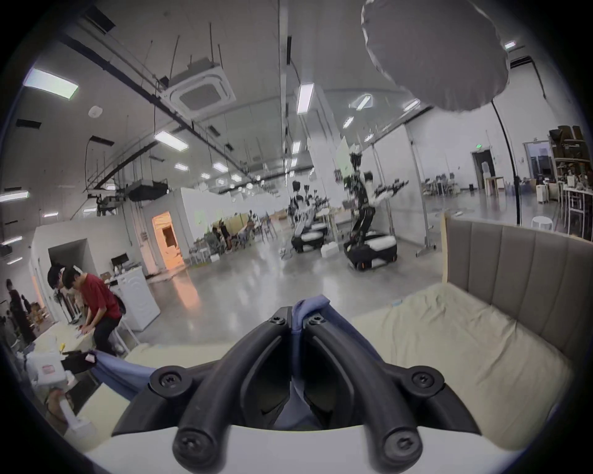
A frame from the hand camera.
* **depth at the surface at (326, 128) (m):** 5.3
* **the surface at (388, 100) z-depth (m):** 5.7
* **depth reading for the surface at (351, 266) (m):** 2.5
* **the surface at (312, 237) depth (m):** 3.7
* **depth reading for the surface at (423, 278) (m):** 1.5
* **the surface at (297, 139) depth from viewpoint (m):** 6.6
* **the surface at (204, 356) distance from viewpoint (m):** 0.7
